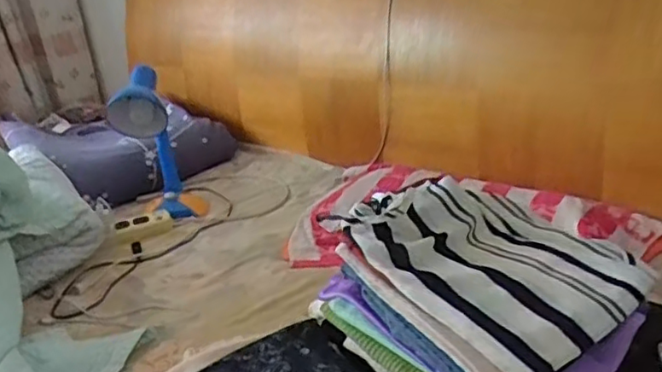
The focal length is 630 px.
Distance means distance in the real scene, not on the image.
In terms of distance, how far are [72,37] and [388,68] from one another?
5.217ft

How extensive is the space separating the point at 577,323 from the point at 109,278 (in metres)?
0.88

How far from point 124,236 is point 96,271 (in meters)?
0.13

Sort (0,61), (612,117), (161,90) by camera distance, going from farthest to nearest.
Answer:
1. (0,61)
2. (161,90)
3. (612,117)

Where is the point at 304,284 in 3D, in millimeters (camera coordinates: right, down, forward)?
(-46, 169, 1088)

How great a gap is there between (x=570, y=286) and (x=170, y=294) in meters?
0.69

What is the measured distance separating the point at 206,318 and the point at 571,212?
0.66m

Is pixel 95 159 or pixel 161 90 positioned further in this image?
pixel 161 90

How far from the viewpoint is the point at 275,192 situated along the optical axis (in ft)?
5.10

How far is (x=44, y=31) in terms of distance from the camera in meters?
2.42

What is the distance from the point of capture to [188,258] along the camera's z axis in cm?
125.1

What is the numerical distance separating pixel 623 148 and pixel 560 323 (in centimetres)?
50.0

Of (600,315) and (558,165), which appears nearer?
(600,315)

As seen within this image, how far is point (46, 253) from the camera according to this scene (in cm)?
121.6

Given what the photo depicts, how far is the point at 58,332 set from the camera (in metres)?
1.01

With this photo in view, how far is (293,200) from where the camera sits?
151.9cm

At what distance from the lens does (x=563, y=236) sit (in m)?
0.83

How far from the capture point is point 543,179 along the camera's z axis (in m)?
1.29

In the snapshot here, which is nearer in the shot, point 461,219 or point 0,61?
point 461,219

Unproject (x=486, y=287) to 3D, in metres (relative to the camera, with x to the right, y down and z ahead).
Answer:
(0.183, 0.120, 0.744)

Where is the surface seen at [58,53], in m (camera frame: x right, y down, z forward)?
(-1.056, -0.514, 2.452)

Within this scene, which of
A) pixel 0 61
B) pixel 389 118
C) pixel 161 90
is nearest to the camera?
pixel 389 118

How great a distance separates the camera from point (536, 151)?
48.24 inches
